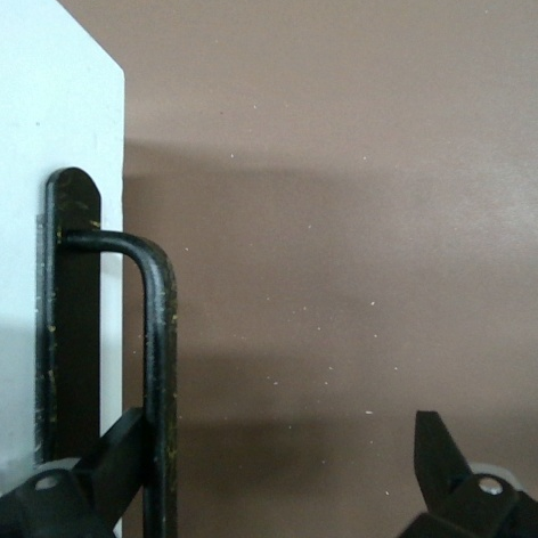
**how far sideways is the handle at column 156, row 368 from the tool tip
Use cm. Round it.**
The lateral shift required before the jaws line up with the handle at column 156, row 368 is 4cm to the left.

